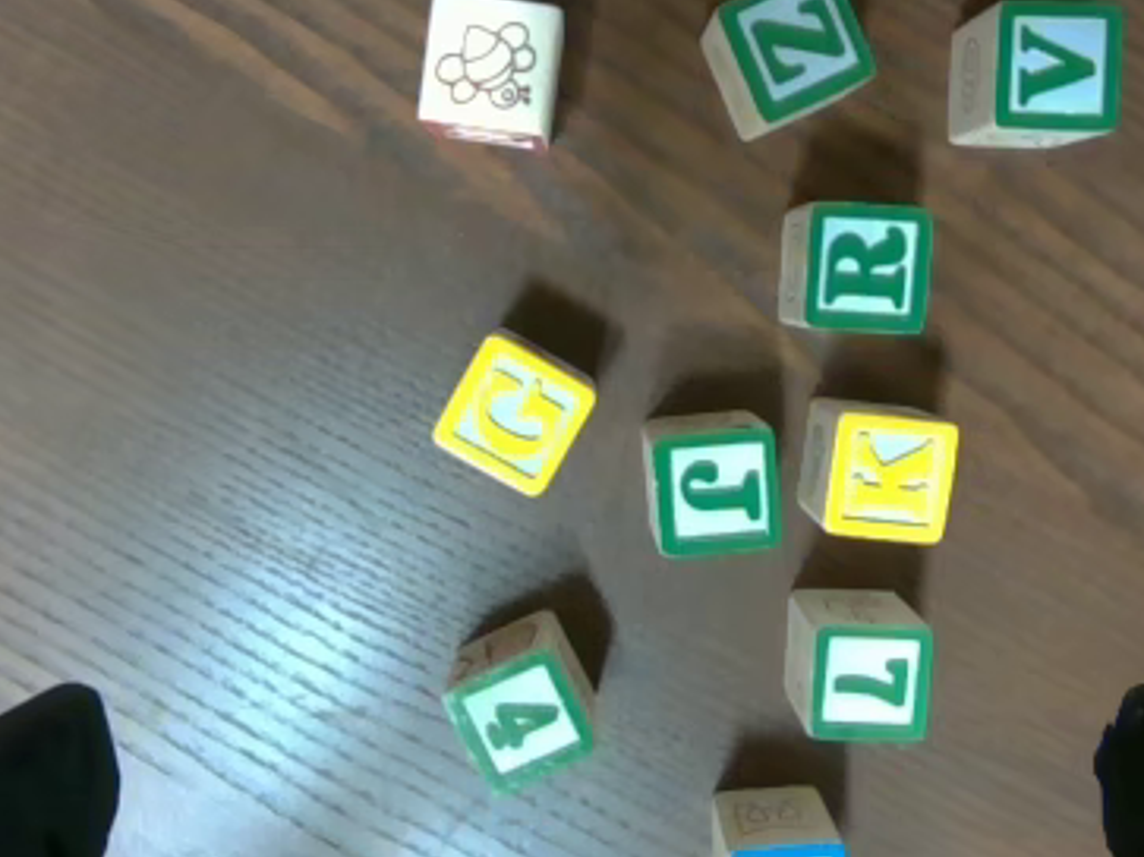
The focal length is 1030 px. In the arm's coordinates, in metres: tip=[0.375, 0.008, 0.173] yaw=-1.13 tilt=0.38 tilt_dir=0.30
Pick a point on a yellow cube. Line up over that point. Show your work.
Yellow cube: pixel (518, 411)
Going straight down, the gripper lands at: (559, 475)
Offset right in the picture ≈ -0.010 m
Offset up in the picture ≈ 0.015 m
Picture right, in the arm's axes = (cos(yaw), sin(yaw)) = (cos(-1.13), sin(-1.13)) = (0.427, -0.904)
Picture up, in the arm's axes = (-sin(yaw), cos(yaw)) = (0.904, 0.427)
Move = offset right × picture right + offset up × picture up = -0.010 × (0.427, -0.904) + 0.015 × (0.904, 0.427) = (0.009, 0.015) m
Target = tip + move = (0.375, 0.008) + (0.009, 0.015) = (0.384, 0.023) m
Length of the move = √(0.009² + 0.015²) = 0.017 m
Lined up before moving (within 0.02 m)? 0.017 < 0.02, so yes
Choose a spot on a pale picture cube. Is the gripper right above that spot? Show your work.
Pale picture cube: pixel (499, 36)
Going straight down, the gripper lands at: (559, 475)
Offset right in the picture ≈ -0.015 m
Offset up in the picture ≈ 0.102 m
Picture right, in the arm's axes = (cos(yaw), sin(yaw)) = (cos(-1.13), sin(-1.13)) = (0.427, -0.904)
Picture up, in the arm's axes = (-sin(yaw), cos(yaw)) = (0.904, 0.427)
Move = offset right × picture right + offset up × picture up = -0.015 × (0.427, -0.904) + 0.102 × (0.904, 0.427) = (0.086, 0.057) m
Target = tip + move = (0.375, 0.008) + (0.086, 0.057) = (0.461, 0.065) m
Length of the move = √(0.086² + 0.057²) = 0.103 m
Lined up (within 0.02 m)? 0.103 ≥ 0.02, so no
